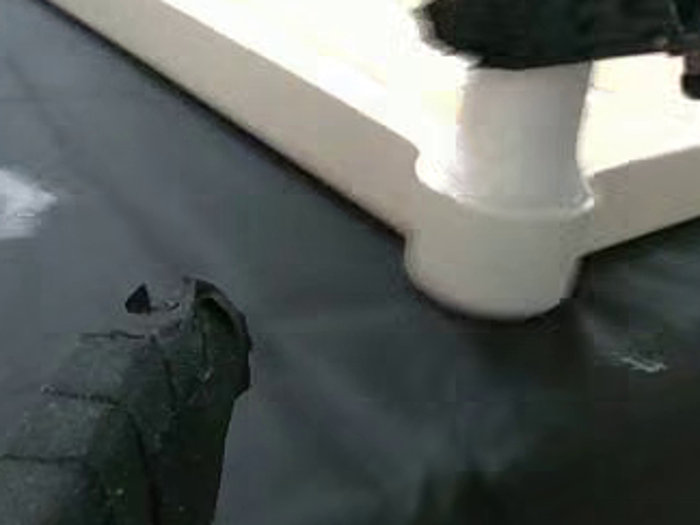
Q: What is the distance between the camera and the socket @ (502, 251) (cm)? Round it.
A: 25
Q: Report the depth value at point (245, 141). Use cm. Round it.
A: 36
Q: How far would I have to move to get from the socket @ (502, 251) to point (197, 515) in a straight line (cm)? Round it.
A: 18
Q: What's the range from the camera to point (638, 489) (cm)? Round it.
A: 22
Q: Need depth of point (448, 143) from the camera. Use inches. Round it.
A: 11
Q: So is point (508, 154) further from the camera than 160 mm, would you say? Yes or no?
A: yes
